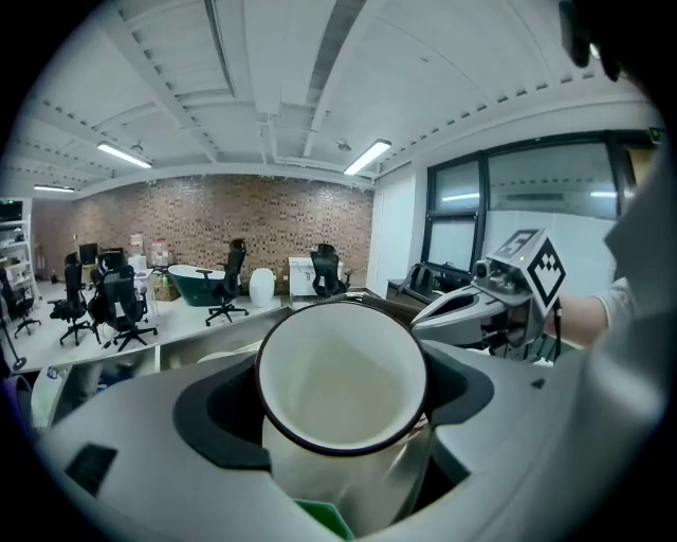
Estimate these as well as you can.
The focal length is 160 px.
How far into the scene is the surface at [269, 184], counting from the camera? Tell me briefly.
Roughly 283cm.
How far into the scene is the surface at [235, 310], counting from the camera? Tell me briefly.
Roughly 224cm.
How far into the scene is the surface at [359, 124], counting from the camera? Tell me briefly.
Roughly 182cm.
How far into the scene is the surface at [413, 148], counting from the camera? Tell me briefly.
Roughly 217cm.
